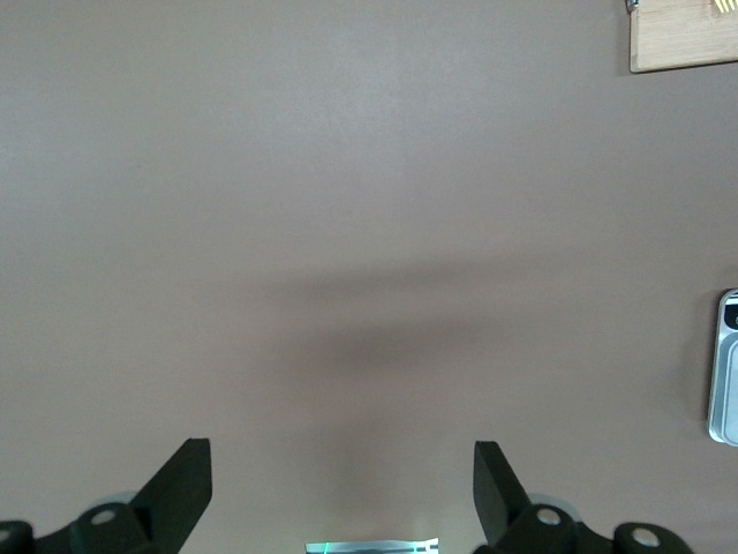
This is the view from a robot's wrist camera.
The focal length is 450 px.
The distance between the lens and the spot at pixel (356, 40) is 19.4 inches.
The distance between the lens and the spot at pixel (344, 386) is 23.5 inches.
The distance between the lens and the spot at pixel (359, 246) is 21.6 inches.
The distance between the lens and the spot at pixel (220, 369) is 23.5 inches.
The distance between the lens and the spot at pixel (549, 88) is 19.5 inches.
